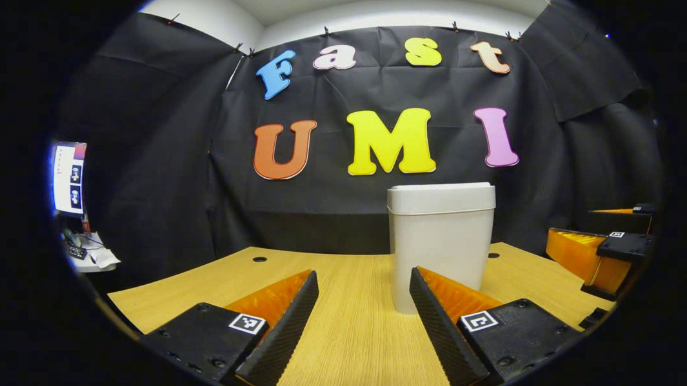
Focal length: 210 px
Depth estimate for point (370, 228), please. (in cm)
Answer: About 70.5 cm.
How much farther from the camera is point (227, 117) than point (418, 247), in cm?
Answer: About 51.9 cm.
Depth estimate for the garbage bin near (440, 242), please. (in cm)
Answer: About 28.2 cm.
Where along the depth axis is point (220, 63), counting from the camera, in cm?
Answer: About 74.3 cm.
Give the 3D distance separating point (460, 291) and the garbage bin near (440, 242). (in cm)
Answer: About 20.1 cm.
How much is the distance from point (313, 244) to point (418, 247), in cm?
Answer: About 52.2 cm.
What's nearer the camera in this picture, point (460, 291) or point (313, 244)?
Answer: Point (460, 291).
